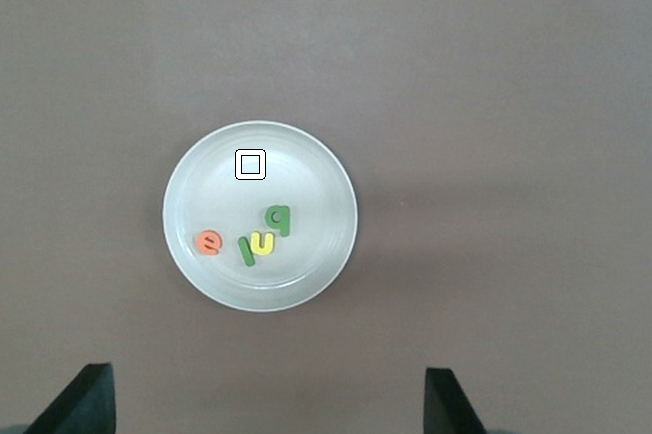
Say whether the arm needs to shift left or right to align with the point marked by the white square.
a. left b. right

a.

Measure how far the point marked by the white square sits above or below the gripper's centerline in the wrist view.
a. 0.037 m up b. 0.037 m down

a.

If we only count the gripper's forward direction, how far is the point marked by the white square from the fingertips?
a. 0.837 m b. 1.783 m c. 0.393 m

c.

